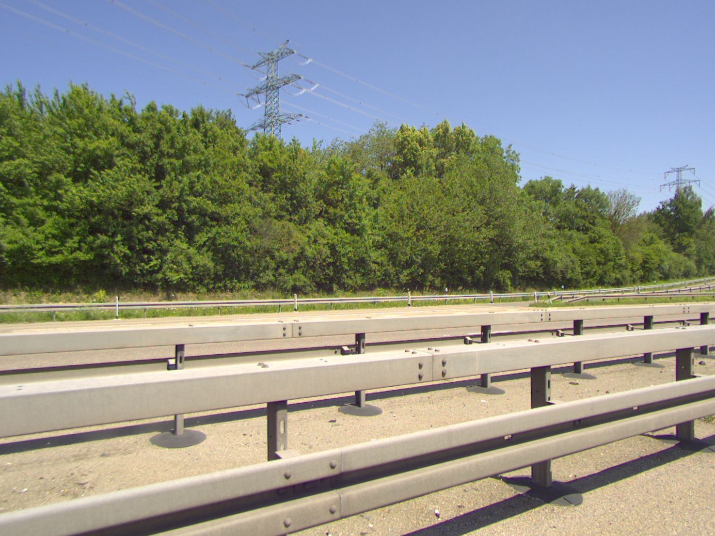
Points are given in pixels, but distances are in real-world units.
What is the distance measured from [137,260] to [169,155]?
6.52 meters

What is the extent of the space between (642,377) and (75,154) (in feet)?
90.9

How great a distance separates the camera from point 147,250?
1099 inches

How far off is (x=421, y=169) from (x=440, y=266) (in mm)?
9318

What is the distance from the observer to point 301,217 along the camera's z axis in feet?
123

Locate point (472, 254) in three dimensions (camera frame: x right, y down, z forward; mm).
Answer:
(11499, -1264, 48774)

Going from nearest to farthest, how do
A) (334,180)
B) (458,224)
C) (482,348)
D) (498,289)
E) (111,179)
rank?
(482,348) → (111,179) → (334,180) → (458,224) → (498,289)

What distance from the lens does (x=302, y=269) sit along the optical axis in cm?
3511

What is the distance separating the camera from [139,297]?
2676cm

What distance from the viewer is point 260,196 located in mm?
36176

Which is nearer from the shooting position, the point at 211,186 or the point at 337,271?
the point at 211,186

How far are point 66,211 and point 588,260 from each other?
60093 millimetres

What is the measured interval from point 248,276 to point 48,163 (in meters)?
13.5

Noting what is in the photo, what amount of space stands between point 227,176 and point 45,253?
12.4 meters

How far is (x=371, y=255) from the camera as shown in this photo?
39897mm

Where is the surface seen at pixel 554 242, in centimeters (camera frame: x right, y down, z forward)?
(2350, -298, 5896)

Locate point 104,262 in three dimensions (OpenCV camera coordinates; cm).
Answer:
(-1425, -30, 2602)

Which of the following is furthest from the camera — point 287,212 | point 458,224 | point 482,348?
point 458,224

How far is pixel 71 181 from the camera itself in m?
25.2

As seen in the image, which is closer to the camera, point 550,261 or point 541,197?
point 550,261

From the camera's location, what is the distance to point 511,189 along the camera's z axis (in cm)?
5221

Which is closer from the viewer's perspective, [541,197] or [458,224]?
[458,224]

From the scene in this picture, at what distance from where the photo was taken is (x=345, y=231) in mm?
37531
